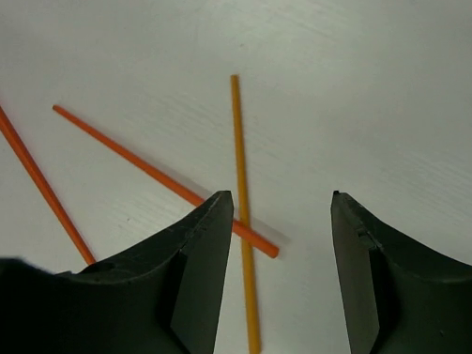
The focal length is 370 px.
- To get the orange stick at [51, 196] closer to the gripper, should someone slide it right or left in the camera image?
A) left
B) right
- B
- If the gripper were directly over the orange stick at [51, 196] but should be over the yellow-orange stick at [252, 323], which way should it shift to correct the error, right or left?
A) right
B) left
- A
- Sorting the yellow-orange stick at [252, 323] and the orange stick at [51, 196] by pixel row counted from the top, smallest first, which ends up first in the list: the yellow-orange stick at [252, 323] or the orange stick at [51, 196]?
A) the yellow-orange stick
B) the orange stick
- B
